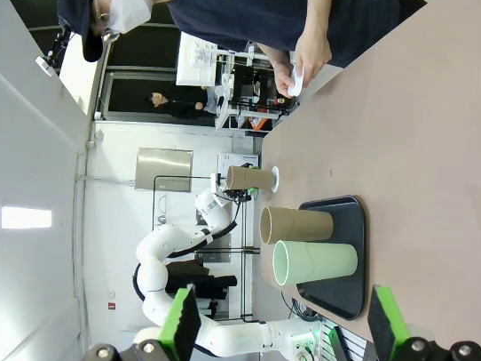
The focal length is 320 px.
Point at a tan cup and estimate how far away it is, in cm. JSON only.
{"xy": [280, 223], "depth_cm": 68.2}
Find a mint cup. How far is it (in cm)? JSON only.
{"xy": [298, 261], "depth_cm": 58.0}
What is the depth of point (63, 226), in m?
3.49
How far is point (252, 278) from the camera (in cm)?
463.4
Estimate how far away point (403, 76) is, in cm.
50.0
